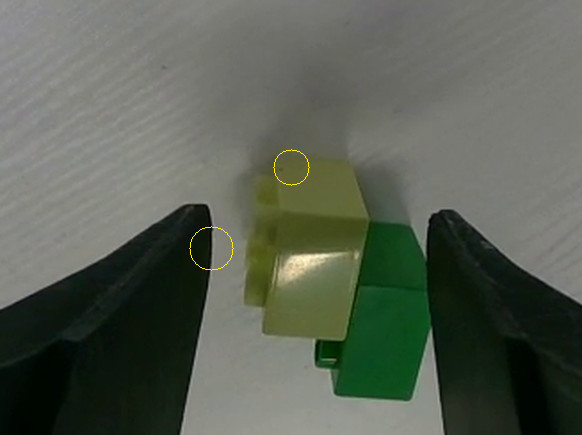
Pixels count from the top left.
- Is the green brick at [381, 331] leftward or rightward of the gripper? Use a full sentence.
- Horizontally, the green brick at [381, 331] is offset from the gripper to the right.
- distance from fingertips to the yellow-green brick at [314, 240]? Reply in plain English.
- Straight-line range from the fingertips to the yellow-green brick at [314, 240]: 0.5 centimeters.
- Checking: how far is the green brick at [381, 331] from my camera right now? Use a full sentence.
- By my estimate, the green brick at [381, 331] is 15.7 centimeters from the camera.
